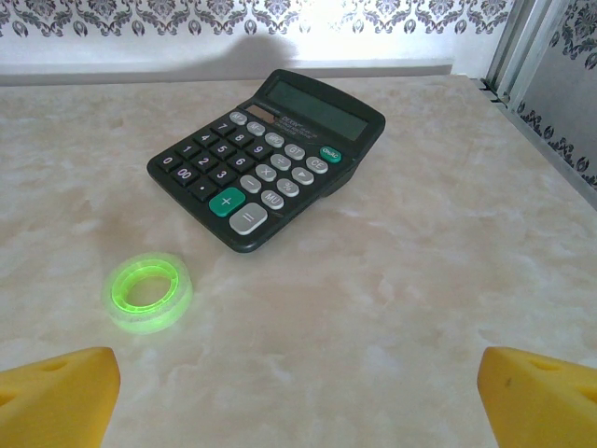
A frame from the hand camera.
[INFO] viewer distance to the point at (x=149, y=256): 21.3 cm
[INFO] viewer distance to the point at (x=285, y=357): 18.4 cm
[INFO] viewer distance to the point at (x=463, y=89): 40.4 cm
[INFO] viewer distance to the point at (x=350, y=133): 27.3 cm
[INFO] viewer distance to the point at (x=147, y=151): 30.6 cm
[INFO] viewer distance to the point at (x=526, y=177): 29.5 cm
